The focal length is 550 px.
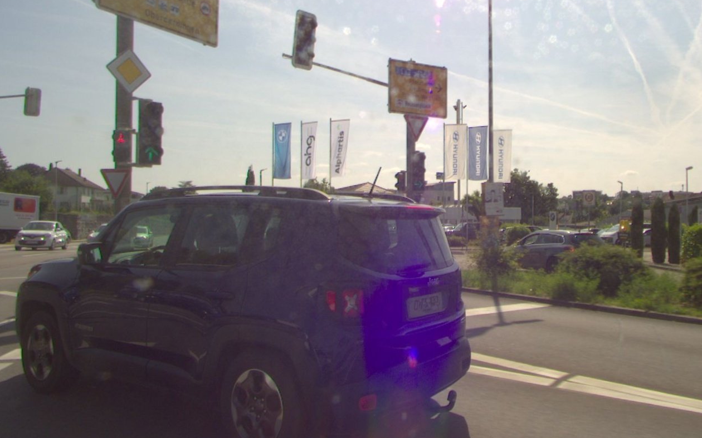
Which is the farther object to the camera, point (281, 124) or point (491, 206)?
point (281, 124)

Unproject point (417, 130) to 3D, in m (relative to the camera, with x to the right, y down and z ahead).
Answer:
(1.97, -2.52, 16.01)

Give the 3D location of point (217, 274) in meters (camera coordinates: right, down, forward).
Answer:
(-0.86, 0.34, 3.71)

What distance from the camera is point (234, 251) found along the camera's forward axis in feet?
13.5

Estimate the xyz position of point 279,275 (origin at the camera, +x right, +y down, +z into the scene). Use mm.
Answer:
(-409, 318, 3283)

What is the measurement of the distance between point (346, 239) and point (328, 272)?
21cm

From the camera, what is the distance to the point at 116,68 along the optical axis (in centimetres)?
1015

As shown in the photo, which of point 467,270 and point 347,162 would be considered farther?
point 347,162

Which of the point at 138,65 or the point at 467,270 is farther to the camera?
the point at 138,65

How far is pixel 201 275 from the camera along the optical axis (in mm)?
3720

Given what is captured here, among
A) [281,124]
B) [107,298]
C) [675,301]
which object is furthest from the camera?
[281,124]

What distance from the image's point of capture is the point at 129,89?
10.4 metres

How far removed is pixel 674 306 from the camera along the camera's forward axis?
333 inches

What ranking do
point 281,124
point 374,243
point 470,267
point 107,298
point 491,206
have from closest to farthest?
point 374,243
point 470,267
point 107,298
point 491,206
point 281,124

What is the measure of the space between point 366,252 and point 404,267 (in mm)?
221

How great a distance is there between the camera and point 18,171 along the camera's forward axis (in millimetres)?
64451

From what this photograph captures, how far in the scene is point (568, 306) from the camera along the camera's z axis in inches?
386

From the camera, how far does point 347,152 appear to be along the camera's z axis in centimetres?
3515

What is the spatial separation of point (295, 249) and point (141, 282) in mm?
1318

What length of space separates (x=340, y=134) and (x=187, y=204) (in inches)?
1261

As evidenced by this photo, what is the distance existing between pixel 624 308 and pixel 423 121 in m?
8.64

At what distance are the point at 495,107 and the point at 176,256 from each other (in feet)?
38.4

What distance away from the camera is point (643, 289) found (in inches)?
375
